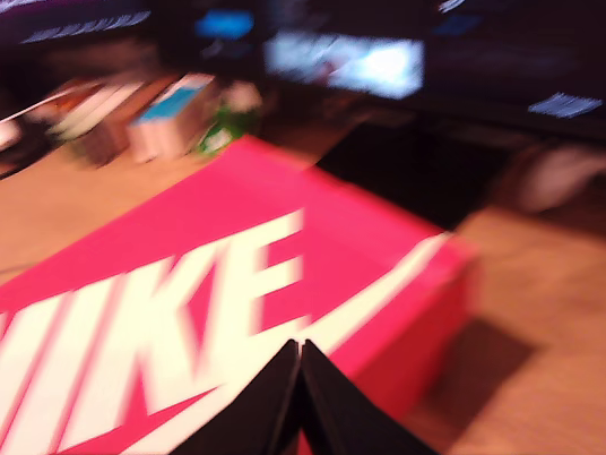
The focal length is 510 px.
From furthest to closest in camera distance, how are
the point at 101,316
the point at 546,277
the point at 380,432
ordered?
the point at 546,277
the point at 101,316
the point at 380,432

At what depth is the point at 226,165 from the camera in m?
0.394

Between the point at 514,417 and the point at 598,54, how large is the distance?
0.221 meters

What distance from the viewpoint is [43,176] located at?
0.700m

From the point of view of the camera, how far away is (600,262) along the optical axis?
412 millimetres

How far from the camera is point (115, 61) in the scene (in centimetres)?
79.8

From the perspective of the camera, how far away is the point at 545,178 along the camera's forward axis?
0.453 m

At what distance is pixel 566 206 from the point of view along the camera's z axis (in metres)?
0.468

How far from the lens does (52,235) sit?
22.81 inches

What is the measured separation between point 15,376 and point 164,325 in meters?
0.081

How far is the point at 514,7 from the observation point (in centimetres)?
31.3

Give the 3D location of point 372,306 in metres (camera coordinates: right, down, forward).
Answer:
(0.037, 0.042, 0.271)

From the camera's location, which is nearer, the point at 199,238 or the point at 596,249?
the point at 199,238

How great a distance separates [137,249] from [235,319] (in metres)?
0.100

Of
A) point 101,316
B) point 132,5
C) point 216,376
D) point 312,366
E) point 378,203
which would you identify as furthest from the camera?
point 132,5

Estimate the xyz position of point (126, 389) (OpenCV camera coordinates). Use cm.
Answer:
(-8.9, 8.1, 25.4)

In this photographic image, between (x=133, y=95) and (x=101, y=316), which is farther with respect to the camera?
(x=133, y=95)

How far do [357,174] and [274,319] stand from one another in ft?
1.017

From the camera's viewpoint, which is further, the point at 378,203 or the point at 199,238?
the point at 378,203

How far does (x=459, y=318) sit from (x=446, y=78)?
166mm

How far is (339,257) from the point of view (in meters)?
0.303

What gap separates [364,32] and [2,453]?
13.70 inches

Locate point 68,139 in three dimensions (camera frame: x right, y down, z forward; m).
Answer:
(-0.298, -0.112, 0.655)
